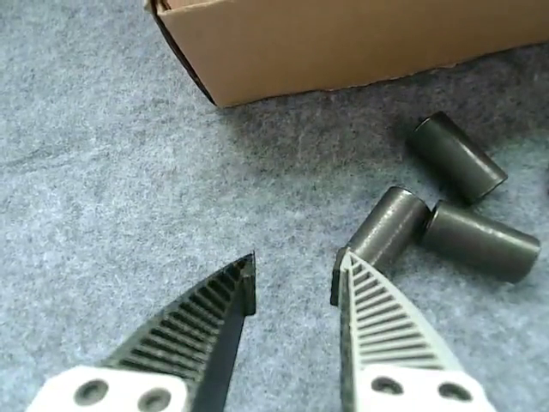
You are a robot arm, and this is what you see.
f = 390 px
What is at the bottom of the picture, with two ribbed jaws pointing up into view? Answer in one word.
Gripper
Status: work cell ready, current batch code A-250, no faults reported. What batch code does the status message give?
The current batch code is A-250.
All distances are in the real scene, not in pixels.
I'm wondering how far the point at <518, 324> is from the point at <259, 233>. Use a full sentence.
The direct distance between the point at <259, 233> and the point at <518, 324> works out to 9.2 cm.
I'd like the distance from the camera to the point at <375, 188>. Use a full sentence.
The camera depth at the point at <375, 188> is 14.5 cm.
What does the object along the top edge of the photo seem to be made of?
Brown cardboard
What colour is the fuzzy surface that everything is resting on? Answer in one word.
Grey
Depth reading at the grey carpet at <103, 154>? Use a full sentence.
In camera coordinates, the grey carpet at <103, 154> has a depth of 16.7 cm.
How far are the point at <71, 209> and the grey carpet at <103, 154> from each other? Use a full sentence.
The distance separating the point at <71, 209> and the grey carpet at <103, 154> is roughly 2.6 cm.
